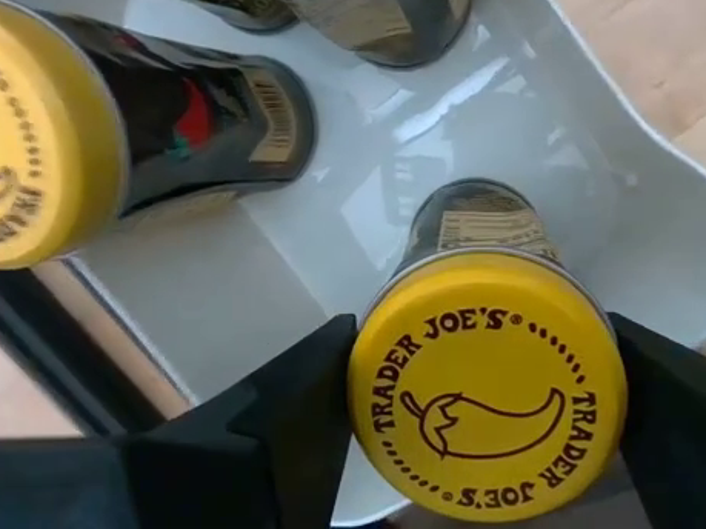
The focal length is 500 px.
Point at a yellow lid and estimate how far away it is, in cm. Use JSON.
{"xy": [485, 391], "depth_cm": 8.3}
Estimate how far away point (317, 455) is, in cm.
7.8
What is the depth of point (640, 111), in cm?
17.2
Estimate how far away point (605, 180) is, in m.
0.179
